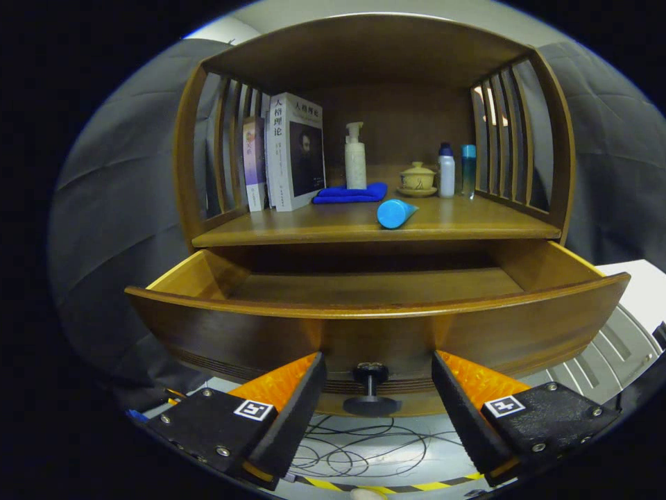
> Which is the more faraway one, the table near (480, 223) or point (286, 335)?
table near (480, 223)
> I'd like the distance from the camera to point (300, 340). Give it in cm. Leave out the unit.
13.1
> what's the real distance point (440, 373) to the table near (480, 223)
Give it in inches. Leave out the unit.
8.4
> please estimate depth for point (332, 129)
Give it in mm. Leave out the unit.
517
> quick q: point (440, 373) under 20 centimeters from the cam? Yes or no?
Yes.
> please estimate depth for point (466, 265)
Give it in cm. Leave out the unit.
36.1
